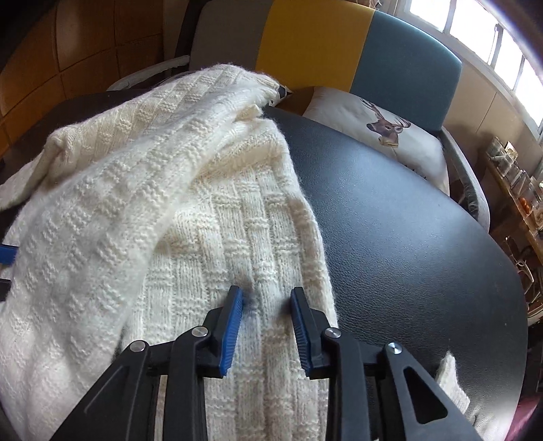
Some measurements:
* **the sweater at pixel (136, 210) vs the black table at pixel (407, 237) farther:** The black table.
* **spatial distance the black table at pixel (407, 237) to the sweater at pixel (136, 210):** 9 inches.
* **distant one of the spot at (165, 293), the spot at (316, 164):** The spot at (316, 164).
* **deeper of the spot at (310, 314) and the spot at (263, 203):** The spot at (263, 203).
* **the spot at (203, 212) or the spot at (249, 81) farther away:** The spot at (249, 81).
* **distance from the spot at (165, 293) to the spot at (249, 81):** 10 inches.
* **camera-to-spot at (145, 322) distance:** 4 inches.
